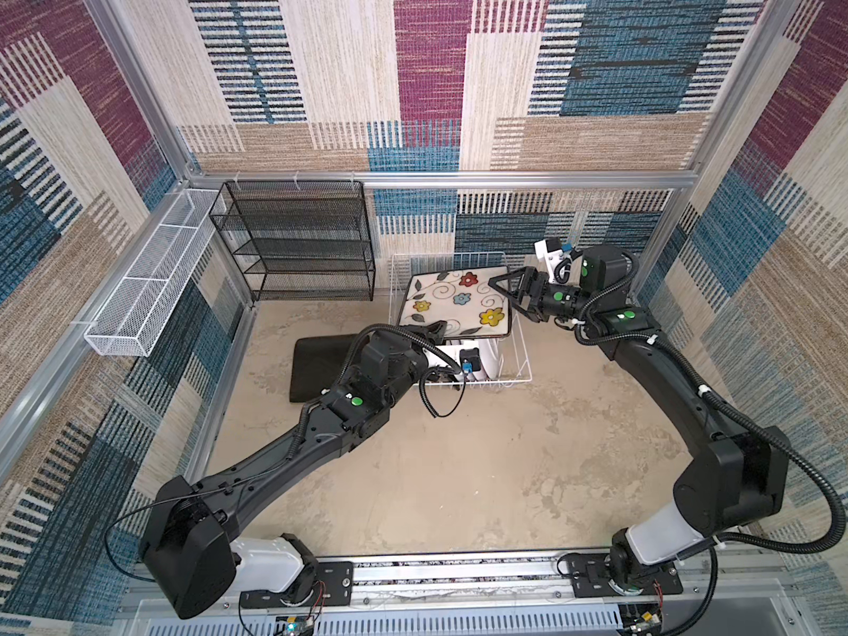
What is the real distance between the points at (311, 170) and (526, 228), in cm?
57.7
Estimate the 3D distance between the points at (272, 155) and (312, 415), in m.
0.673
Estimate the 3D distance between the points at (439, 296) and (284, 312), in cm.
61.0
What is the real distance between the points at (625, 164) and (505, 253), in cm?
36.4
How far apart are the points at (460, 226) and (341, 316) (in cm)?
42.6
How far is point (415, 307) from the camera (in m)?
0.793
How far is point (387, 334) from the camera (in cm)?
57.0
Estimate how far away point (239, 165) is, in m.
0.942
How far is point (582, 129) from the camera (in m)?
0.894
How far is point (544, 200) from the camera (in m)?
1.045
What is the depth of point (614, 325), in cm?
58.7
